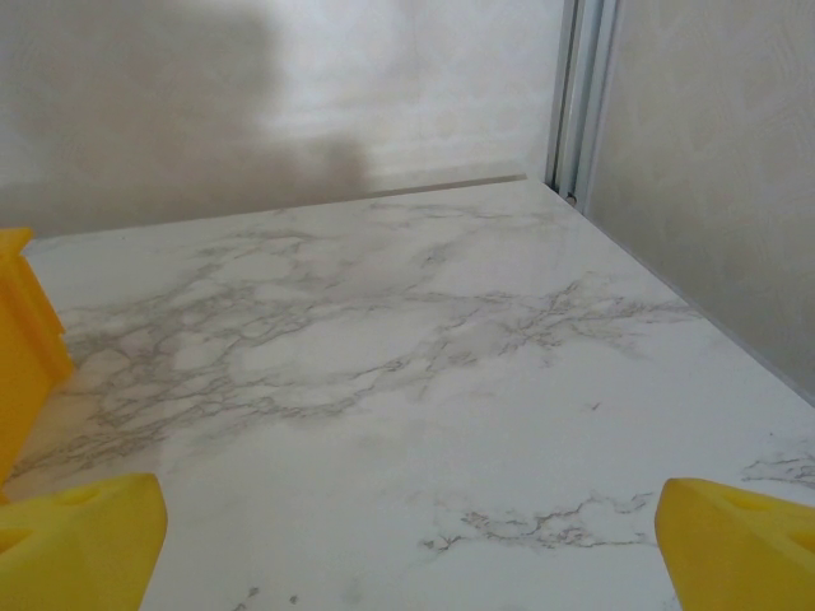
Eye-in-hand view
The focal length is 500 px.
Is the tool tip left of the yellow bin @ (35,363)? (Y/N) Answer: N.
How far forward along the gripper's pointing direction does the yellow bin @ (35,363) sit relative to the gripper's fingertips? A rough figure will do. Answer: Roughly 15 cm ahead of the tips.
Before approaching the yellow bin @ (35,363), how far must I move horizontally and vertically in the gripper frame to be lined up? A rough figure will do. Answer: Move 20 cm left and 6 cm down.
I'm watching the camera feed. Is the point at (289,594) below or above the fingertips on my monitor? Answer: The point at (289,594) appears below the fingertips in the shot.
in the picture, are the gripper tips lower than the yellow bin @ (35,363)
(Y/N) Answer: Y.
